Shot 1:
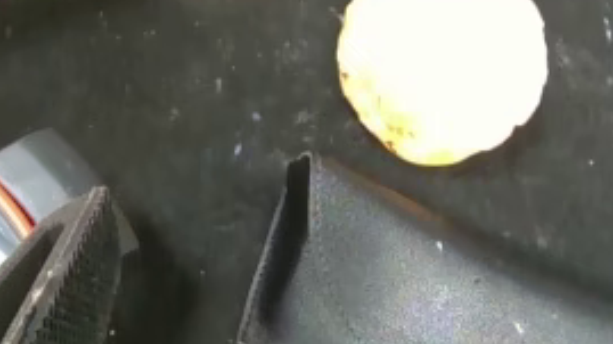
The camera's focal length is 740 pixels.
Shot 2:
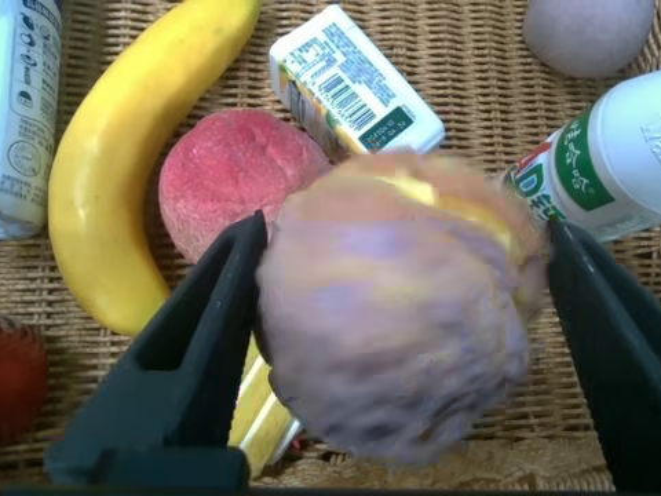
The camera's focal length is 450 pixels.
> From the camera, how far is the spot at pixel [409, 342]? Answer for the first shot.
about 237 mm
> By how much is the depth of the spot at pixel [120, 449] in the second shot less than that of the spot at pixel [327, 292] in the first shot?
175 mm
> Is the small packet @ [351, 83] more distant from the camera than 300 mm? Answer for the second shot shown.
nope
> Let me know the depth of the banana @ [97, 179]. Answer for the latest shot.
about 190 mm
